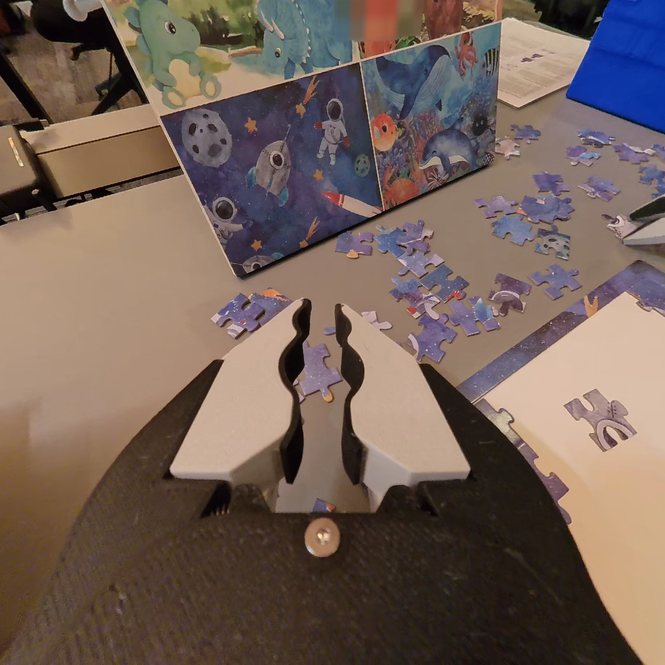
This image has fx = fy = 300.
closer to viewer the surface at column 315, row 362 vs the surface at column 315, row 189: The surface at column 315, row 362
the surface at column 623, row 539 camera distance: 15.8 cm
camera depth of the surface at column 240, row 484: 6.2 cm
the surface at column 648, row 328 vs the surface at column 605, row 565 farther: The surface at column 648, row 328
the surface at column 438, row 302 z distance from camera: 23.6 cm
